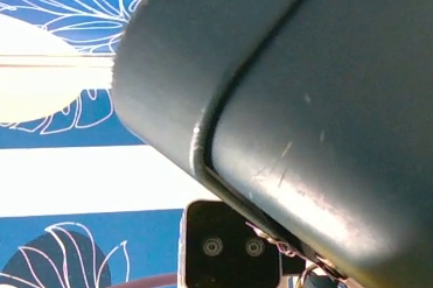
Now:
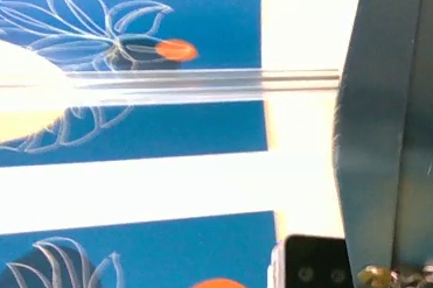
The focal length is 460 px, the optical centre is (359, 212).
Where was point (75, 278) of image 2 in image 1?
[85, 264]
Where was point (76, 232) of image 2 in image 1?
[90, 218]
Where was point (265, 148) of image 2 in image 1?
hidden
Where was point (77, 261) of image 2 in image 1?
[88, 248]
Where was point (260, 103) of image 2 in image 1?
hidden
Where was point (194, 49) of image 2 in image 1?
hidden
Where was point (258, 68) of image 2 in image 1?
hidden
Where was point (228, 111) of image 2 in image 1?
hidden
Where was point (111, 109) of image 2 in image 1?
hidden
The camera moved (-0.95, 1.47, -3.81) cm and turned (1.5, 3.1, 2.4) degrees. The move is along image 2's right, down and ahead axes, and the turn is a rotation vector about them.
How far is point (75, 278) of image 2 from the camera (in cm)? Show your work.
Same point in image 1: (85, 264)
Lens distortion: small
Corrected for the turn = (85, 264) rotated by (-1.5, -3.1, -2.4) degrees = (52, 291)
Shift in x = 52 − 75 = -23 px
Pixels from centre = 52 − 359 = -307 px
Depth = (focal length × move right − pixels from centre × move ahead) / shift = (460 × (-0.95) − (-307) × (-3.81)) / (-23) = (-437 − 1169.67) / (-23) = -1606.67 / (-23) = 69.9 cm
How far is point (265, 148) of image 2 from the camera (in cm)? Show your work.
Same point in image 1: hidden, so can't triangulate
Estimated depth ≈ 81.2 cm
